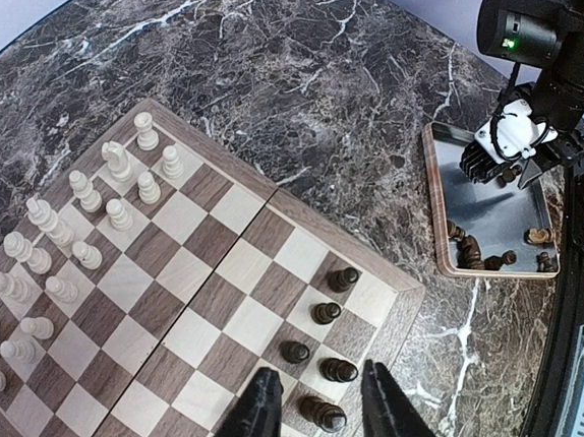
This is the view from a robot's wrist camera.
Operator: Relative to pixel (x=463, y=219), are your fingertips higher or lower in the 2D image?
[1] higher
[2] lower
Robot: 2
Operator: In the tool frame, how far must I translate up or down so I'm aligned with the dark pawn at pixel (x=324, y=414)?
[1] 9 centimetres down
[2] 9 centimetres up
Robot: 1
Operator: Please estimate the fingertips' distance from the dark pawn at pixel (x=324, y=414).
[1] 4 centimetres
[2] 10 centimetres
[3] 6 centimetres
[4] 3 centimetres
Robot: 2
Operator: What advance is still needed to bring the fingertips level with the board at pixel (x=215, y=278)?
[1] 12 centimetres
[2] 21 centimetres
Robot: 1
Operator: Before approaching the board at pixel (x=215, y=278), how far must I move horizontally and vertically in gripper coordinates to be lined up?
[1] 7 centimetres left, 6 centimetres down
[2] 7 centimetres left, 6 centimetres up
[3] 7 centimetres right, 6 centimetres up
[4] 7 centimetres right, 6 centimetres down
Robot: 1
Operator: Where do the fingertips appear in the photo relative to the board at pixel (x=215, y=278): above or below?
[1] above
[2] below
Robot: 2
